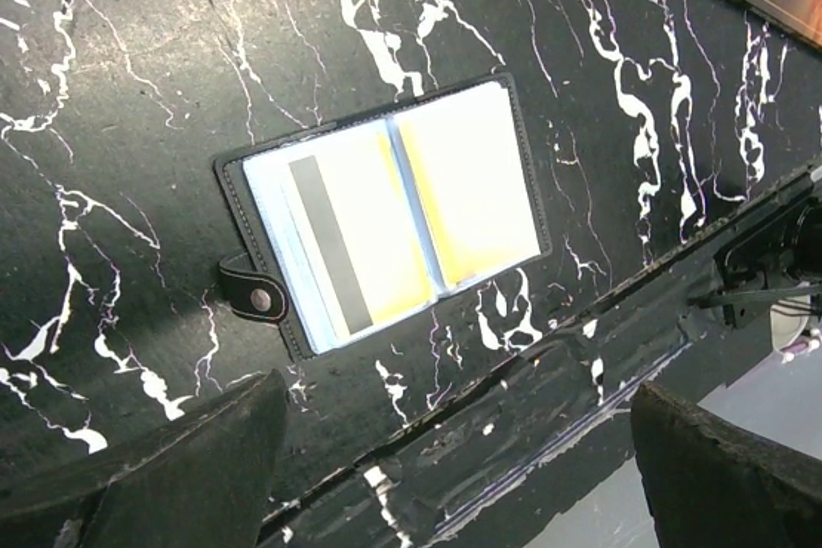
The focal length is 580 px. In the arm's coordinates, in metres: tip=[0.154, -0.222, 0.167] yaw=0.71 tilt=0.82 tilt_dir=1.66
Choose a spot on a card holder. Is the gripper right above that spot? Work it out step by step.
Card holder: pixel (373, 215)
Going straight down, the gripper lands at: (295, 291)
Error right in the picture ≈ 0.039 m
Error up in the picture ≈ 0.033 m
Picture right, in the arm's axes = (cos(yaw), sin(yaw)) = (cos(0.71), sin(0.71)) = (0.758, 0.652)
Picture up, in the arm's axes = (-sin(yaw), cos(yaw)) = (-0.652, 0.758)
Move = error right × picture right + error up × picture up = 0.039 × (0.758, 0.652) + 0.033 × (-0.652, 0.758) = (0.008, 0.050) m
Goal = tip + move = (0.154, -0.222) + (0.008, 0.050) = (0.162, -0.172) m
Distance to move = √(0.008² + 0.050²) = 0.051 m
Lined up (within 0.02 m)? 0.051 ≥ 0.02, so no
